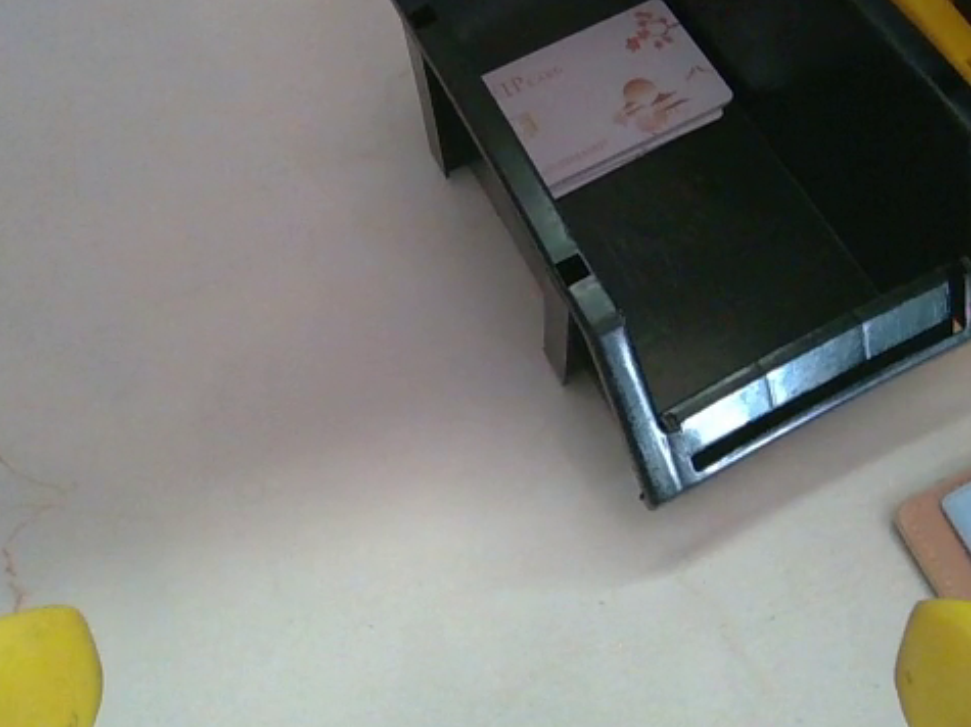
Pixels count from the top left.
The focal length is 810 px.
range to the white VIP card from gripper tips: 0.24 m
the black bin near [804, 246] separation from fingertips: 0.23 m
